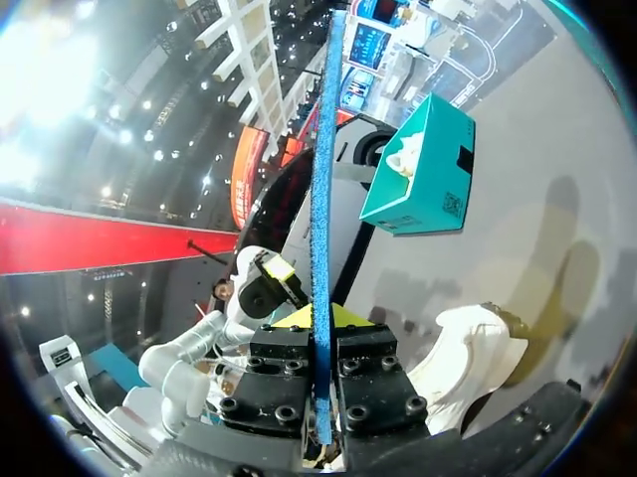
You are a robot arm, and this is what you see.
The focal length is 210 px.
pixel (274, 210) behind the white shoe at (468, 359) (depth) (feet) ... 8.7
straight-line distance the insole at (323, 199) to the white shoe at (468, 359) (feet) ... 0.7
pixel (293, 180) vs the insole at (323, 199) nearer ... insole at (323, 199)
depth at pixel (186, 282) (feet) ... 18.3
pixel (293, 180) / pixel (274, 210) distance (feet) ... 1.5
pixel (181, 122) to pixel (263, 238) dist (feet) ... 13.6
